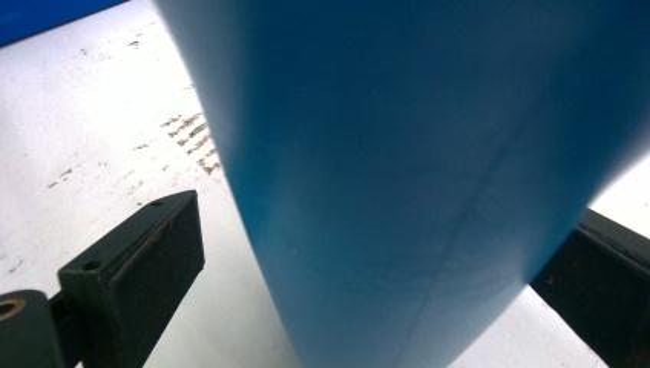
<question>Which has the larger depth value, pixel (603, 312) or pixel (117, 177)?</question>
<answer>Pixel (117, 177).</answer>
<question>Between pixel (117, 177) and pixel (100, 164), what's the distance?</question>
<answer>1.8cm.</answer>
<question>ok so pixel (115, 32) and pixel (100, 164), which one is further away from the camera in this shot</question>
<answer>Pixel (115, 32).</answer>
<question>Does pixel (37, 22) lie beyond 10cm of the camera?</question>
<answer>Yep.</answer>
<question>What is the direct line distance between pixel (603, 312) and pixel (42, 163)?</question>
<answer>27.4cm.</answer>
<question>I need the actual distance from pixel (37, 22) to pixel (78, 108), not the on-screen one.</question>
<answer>13.2cm.</answer>
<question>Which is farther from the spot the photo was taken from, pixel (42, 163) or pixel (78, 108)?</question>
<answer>Pixel (78, 108).</answer>
